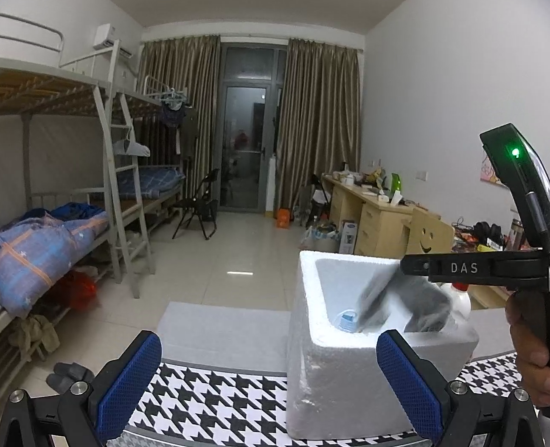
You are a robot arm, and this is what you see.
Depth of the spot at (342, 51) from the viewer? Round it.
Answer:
323 centimeters
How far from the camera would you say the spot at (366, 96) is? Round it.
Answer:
331 centimeters
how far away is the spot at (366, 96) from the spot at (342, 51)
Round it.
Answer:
81 centimeters
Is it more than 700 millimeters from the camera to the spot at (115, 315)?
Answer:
yes
